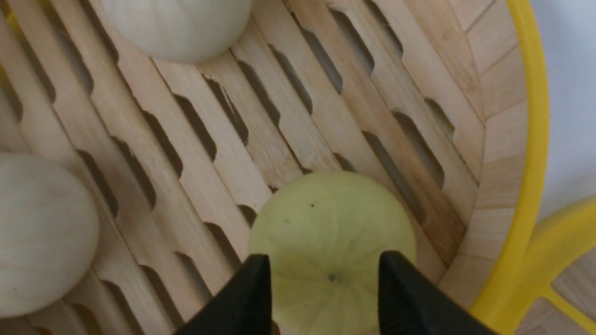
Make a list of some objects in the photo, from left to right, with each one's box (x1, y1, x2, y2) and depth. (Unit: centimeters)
- bamboo steamer basket: [0, 0, 548, 335]; 16.3 cm
- white dumpling: [0, 154, 99, 319]; 13.1 cm
- white dumpling: [102, 0, 252, 63]; 14.3 cm

